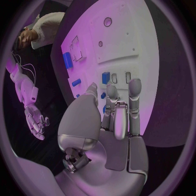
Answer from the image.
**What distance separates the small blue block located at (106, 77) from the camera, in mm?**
124 mm, roughly.

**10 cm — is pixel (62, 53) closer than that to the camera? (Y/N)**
N.

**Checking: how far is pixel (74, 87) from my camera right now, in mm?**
257 mm, roughly.

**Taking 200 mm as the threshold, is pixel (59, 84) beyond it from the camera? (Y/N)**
Y.

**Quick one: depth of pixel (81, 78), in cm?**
Maybe 20.7 cm.

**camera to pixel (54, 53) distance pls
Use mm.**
Estimated at 294 mm.

